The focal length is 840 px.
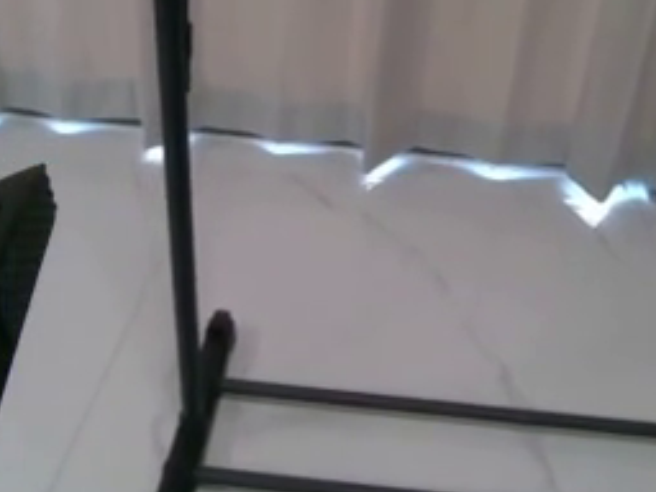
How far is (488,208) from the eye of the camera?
1.482 metres

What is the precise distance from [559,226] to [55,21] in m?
0.968

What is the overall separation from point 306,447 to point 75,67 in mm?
882

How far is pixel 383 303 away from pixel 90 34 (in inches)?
28.66

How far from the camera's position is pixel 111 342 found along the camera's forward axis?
1.150 meters

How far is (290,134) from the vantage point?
155.8 centimetres

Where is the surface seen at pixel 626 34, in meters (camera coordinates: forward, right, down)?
(1.377, 0.497, -0.352)

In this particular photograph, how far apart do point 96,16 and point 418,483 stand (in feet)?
3.208

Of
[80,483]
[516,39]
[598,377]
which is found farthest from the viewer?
[516,39]

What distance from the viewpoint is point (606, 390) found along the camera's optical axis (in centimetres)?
114.3

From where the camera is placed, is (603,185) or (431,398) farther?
(603,185)

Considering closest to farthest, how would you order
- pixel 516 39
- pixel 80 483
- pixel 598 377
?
1. pixel 80 483
2. pixel 598 377
3. pixel 516 39

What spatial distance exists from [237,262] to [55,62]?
0.560 metres

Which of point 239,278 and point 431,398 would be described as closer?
point 431,398

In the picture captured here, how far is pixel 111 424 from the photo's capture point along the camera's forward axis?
3.406 ft

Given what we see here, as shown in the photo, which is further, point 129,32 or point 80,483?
point 129,32

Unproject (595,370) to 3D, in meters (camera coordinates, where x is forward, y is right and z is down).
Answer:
(1.174, 0.374, 0.173)

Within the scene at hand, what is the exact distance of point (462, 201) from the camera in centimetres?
149.2

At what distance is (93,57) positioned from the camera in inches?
59.30

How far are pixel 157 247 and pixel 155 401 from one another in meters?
0.329

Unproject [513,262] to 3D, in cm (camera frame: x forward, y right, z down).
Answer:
(135.8, 30.2, 2.7)

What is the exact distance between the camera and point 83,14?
4.779 feet

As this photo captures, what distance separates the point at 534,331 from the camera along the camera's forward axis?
1.230 metres
